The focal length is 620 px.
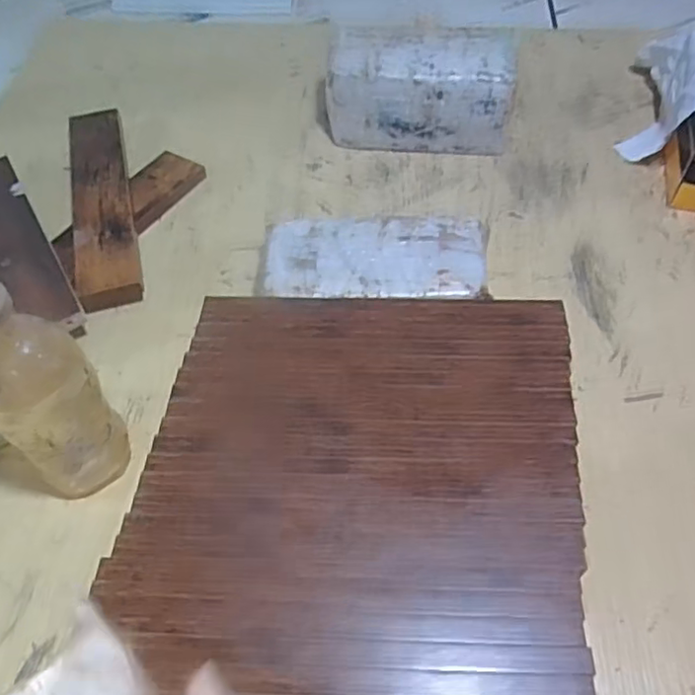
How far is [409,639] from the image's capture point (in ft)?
1.248

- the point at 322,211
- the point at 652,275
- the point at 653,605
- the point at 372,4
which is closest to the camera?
the point at 653,605

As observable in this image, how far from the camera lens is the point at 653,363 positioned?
571 mm

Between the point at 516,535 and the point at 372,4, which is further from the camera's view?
the point at 372,4

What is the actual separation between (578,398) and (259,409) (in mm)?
284

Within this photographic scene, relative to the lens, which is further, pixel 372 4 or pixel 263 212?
pixel 372 4

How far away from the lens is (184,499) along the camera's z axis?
43.9cm

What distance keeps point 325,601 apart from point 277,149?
0.553m

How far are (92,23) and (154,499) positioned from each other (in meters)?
0.827

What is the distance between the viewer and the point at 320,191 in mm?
722

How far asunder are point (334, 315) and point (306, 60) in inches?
20.56

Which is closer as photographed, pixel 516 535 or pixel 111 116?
pixel 516 535

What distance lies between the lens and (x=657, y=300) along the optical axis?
2.034ft

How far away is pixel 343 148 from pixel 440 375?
391 millimetres

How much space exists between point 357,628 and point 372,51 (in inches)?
23.68

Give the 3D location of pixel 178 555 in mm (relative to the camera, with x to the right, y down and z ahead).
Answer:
(-112, 138, 414)

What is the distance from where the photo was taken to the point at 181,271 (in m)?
0.652

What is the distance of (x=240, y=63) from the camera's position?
900 millimetres

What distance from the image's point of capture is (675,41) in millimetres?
762

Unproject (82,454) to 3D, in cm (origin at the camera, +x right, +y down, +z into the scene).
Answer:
(-19.5, 7.9, 45.9)

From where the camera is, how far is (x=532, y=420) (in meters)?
0.466

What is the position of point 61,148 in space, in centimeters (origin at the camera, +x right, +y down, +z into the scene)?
(-34.8, -24.2, 75.9)

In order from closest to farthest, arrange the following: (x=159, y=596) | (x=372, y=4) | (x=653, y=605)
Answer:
(x=159, y=596) < (x=653, y=605) < (x=372, y=4)
